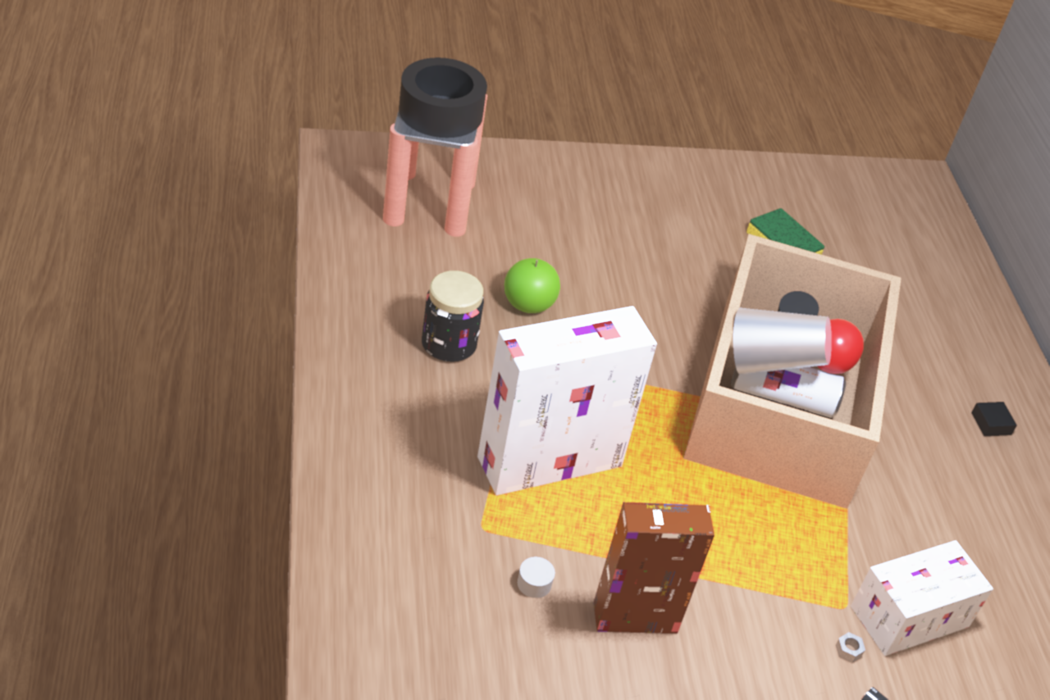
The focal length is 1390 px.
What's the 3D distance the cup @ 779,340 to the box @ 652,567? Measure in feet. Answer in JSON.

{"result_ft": 1.2}

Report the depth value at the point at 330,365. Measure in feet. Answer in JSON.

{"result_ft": 5.5}

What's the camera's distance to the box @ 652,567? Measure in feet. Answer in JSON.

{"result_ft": 4.6}

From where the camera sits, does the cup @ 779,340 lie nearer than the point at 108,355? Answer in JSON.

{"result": true}

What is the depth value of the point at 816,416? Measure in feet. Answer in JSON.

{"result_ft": 5.1}

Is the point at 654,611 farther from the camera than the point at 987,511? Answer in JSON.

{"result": false}

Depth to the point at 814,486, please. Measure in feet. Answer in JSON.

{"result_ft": 5.3}

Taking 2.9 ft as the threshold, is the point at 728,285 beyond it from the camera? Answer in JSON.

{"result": true}

